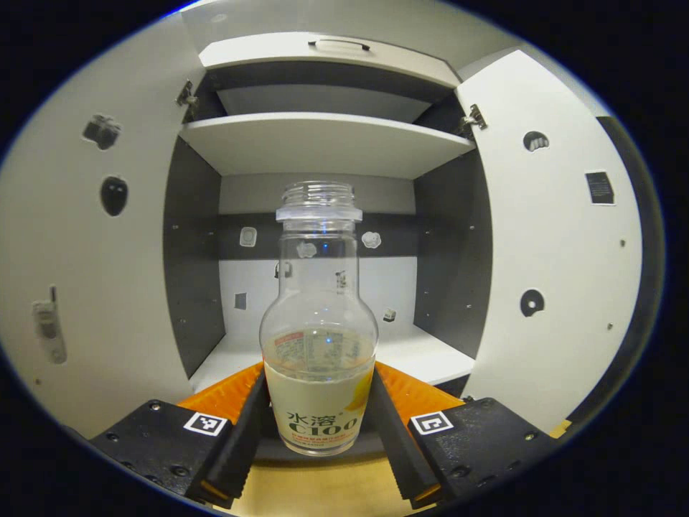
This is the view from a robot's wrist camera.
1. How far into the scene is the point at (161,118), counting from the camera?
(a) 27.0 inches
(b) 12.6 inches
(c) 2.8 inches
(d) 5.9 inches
(d)
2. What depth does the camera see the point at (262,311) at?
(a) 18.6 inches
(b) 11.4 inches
(a)
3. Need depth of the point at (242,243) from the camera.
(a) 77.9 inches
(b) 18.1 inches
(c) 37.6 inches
(b)
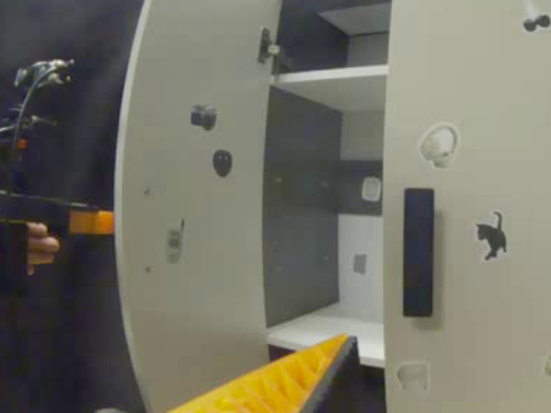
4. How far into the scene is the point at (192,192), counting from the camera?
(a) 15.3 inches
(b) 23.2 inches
(b)
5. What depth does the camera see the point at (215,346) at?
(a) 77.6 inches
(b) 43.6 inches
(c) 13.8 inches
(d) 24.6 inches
(d)
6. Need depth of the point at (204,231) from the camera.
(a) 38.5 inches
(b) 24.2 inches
(b)
